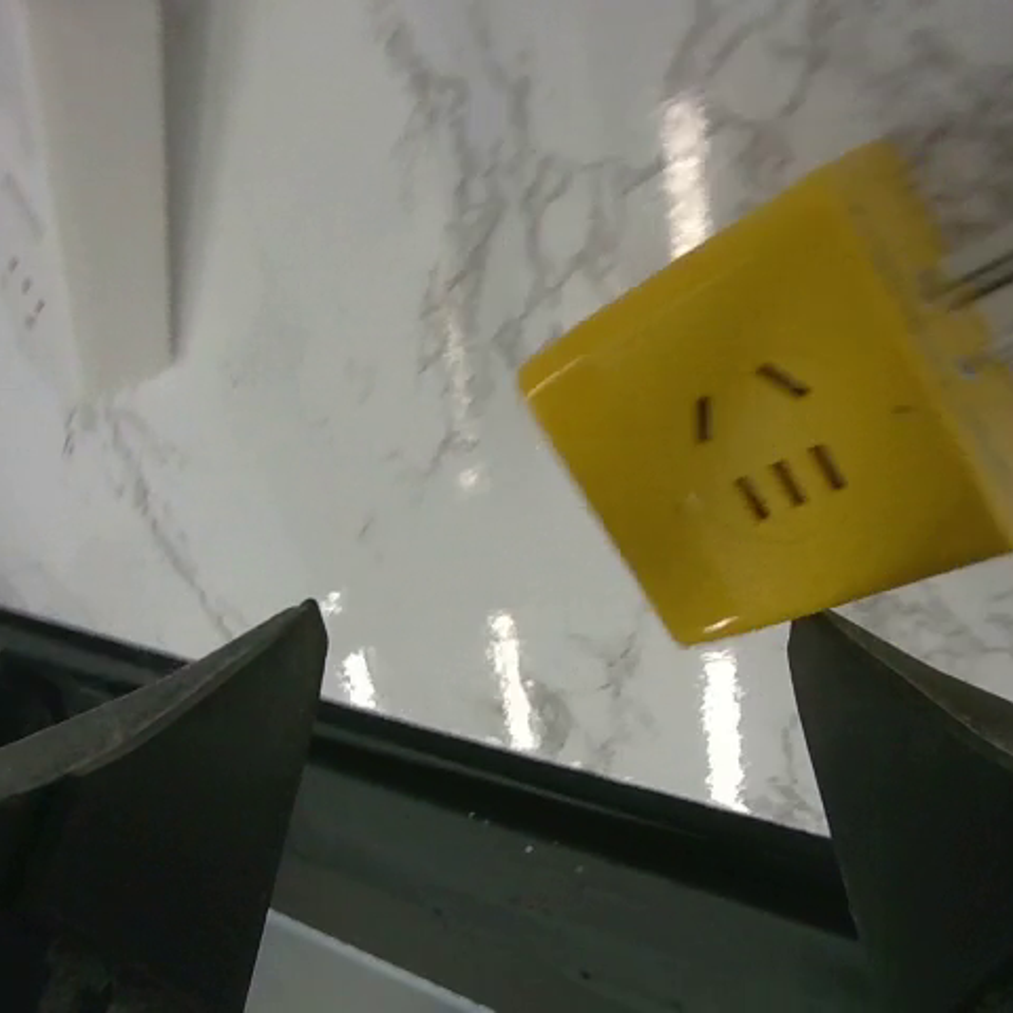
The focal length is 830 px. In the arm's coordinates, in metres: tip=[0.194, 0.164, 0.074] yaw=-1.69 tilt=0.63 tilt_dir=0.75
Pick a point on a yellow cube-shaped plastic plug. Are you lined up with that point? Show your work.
Yellow cube-shaped plastic plug: pixel (792, 433)
Spot straight below the gripper: (686, 486)
Offset right in the picture ≈ 0.036 m
Offset up in the picture ≈ 0.043 m
Picture right, in the arm's axes = (cos(yaw), sin(yaw)) = (cos(-1.69), sin(-1.69)) = (-0.119, -0.993)
Picture up, in the arm's axes = (-sin(yaw), cos(yaw)) = (0.993, -0.119)
Move = offset right × picture right + offset up × picture up = 0.036 × (-0.119, -0.993) + 0.043 × (0.993, -0.119) = (0.038, -0.041) m
New position = tip + move = (0.194, 0.164) + (0.038, -0.041) = (0.232, 0.123) m
Distance to move = √(0.038² + (-0.041)²) = 0.056 m
Lined up (within 0.02 m)? 0.056 ≥ 0.02, so no
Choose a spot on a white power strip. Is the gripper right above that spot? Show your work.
White power strip: pixel (28, 100)
Spot straight below the gripper: (686, 486)
Offset right in the picture ≈ -0.138 m
Offset up in the picture ≈ 0.084 m
Picture right, in the arm's axes = (cos(yaw), sin(yaw)) = (cos(-1.69), sin(-1.69)) = (-0.119, -0.993)
Picture up, in the arm's axes = (-sin(yaw), cos(yaw)) = (0.993, -0.119)
Move = offset right × picture right + offset up × picture up = -0.138 × (-0.119, -0.993) + 0.084 × (0.993, -0.119) = (0.100, 0.127) m
New position = tip + move = (0.194, 0.164) + (0.100, 0.127) = (0.294, 0.291) m
Distance to move = √(0.100² + 0.127²) = 0.162 m
Lined up (within 0.02 m)? 0.162 ≥ 0.02, so no
